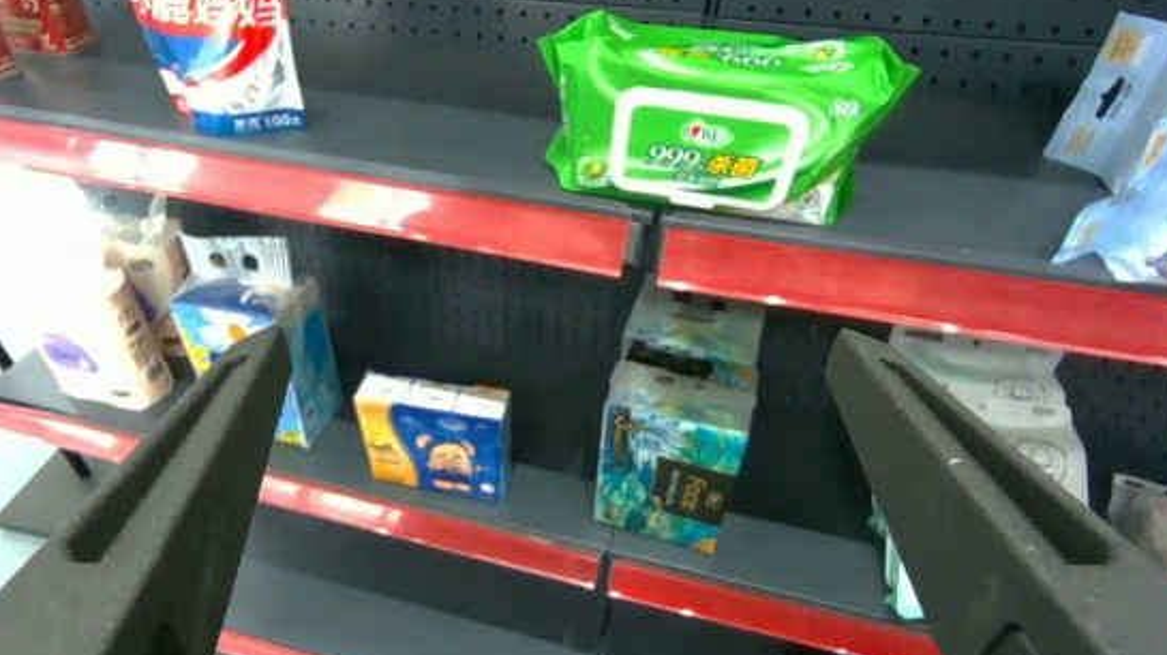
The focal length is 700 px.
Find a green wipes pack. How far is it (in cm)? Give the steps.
Location: (726, 103)
Edge pixels: (560, 103), (867, 132)
Size in the image = sqrt((867 - 560)**2 + (132 - 103)**2) = 308 px
Actual size ~ 18.8 cm
Distance from the camera = focal length * actual size / size in the image = 700 * 18.8 / 308 = 42.7 cm
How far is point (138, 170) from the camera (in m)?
0.57
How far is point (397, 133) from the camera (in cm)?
56.3
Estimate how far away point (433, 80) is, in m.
0.65
